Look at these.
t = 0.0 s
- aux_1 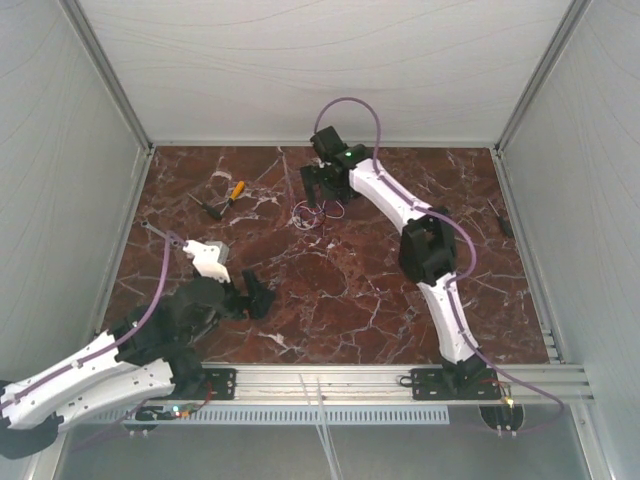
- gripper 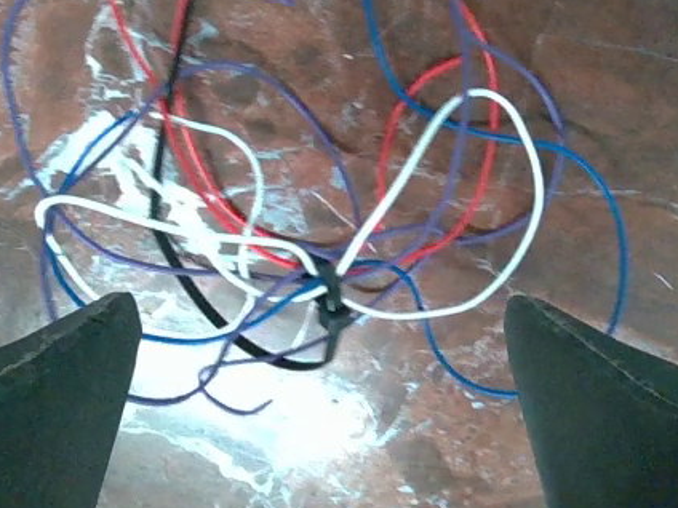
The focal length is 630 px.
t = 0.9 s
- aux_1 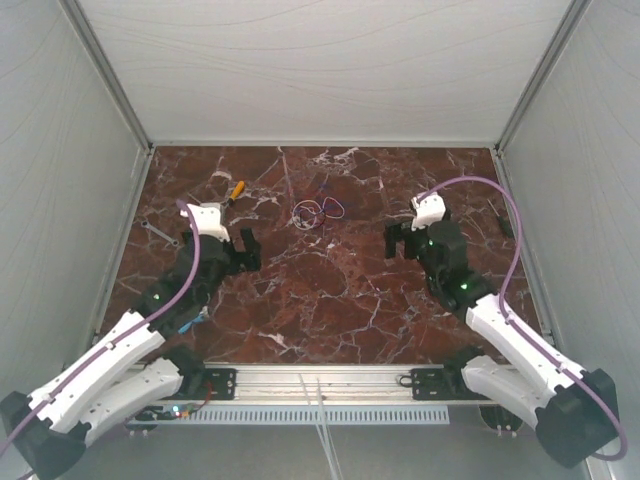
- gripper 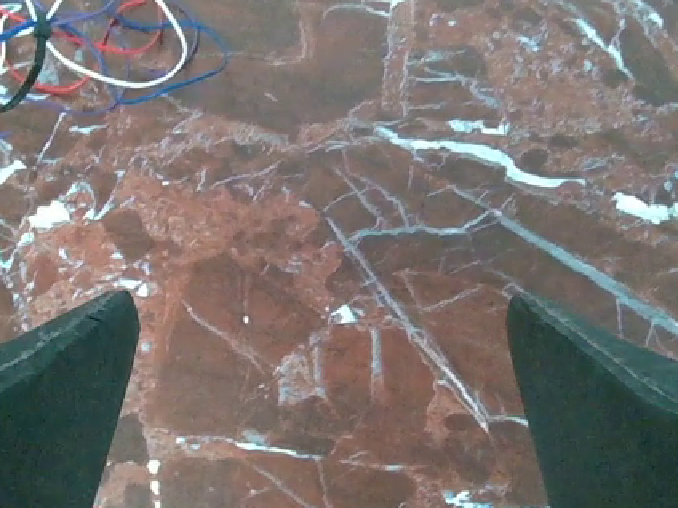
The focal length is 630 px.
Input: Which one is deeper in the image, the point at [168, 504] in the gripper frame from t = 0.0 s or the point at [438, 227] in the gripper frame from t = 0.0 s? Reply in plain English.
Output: The point at [168, 504] in the gripper frame from t = 0.0 s, by depth.
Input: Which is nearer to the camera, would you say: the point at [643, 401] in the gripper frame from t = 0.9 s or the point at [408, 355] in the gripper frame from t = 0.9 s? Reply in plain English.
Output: The point at [643, 401] in the gripper frame from t = 0.9 s is in front.
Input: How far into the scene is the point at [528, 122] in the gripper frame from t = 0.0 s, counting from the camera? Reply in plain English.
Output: Estimated at 205 millimetres.
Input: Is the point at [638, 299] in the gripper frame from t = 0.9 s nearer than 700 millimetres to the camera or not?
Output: Yes
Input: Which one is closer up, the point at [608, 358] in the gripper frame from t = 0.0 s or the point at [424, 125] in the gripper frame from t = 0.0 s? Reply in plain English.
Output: The point at [608, 358] in the gripper frame from t = 0.0 s is in front.
